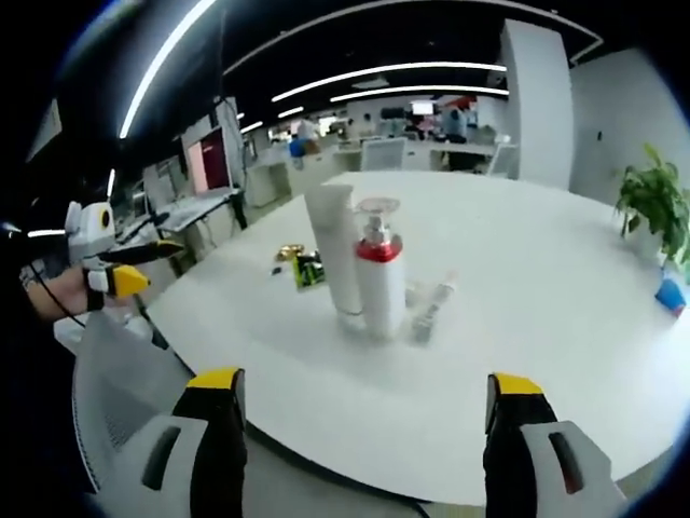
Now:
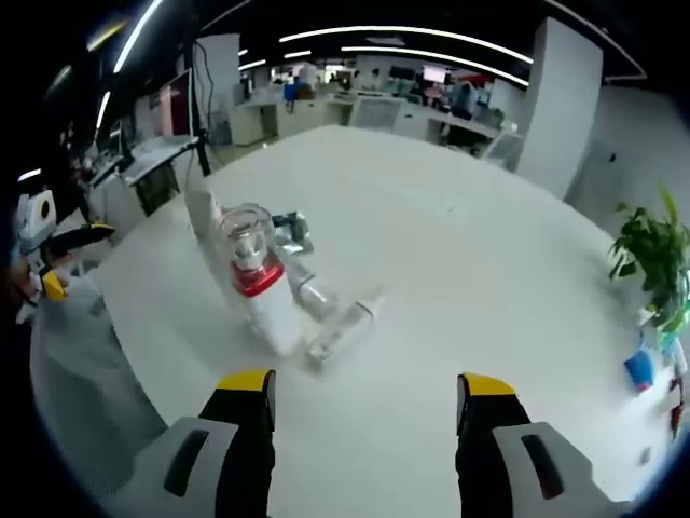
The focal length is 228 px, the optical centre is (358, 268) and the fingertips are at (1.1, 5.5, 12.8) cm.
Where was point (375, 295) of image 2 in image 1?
[449, 279]
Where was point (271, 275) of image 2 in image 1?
[397, 246]
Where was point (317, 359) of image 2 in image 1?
[425, 328]
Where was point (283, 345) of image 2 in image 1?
[392, 325]
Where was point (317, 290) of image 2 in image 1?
[404, 284]
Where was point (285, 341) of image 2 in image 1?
[394, 321]
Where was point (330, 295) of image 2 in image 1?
[416, 284]
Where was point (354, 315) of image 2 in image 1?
[442, 293]
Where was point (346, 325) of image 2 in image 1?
[439, 300]
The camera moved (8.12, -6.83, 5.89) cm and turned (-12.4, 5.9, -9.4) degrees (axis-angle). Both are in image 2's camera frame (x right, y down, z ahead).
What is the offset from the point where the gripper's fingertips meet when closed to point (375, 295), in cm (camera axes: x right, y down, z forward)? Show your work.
Match in image 1: (449, 279)
Lens distortion: small
Corrected for the turn = (449, 279) rotated by (12.4, -5.9, 9.4) degrees = (424, 242)
Disparity in y = 242 − 295 = -53 px
Pixels from centre = 242 − 268 = -26 px
Depth = (focal length × move down − pixels from centre × move ahead) / disparity = (228 × (-6.83) − (-26) × 5.89) / (-53) = (-1557.24 − (-153.14)) / (-53) = -1404.1 / (-53) = 26.5 cm
Right of the camera = (x − centre x) × depth / focal length = (375 − 358) × 26.5 / 228 = 2.0 cm
Down from the camera = (y − centre y) × depth / focal length = (295 − 268) × 26.5 / 228 = 3.1 cm
From the fingertips = (right, down, depth) − fingertips = (2.0, 3.1, 26.5) − (1.1, 5.5, 12.8) = (0.9, -2.4, 13.7) cm
Between the fingers? no
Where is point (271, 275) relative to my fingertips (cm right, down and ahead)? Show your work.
Match in image 1: (397, 246)
Lens distortion: small
Corrected for the turn = (397, 246) rotated by (12.4, -5.9, 9.4) degrees = (382, 200)
Disparity in x = 382 − 271 = 111 px
Pixels from centre = 382 − 358 = 24 px
Depth = (focal length × move right − pixels from centre × move ahead) / disparity = (228 × 8.12 − 24 × 5.89) / 111 = (1851.36 − 141.36) / 111 = 1710 / 111 = 15.4 cm
Right of the camera ≈ -6.2 cm
Down from the camera ≈ 0.5 cm
From the fingertips = (right, down, depth) − fingertips = (-6.2, 0.5, 15.4) − (1.1, 5.5, 12.8) = (-7.3, -5.0, 2.6) cm
Between the fingers? no
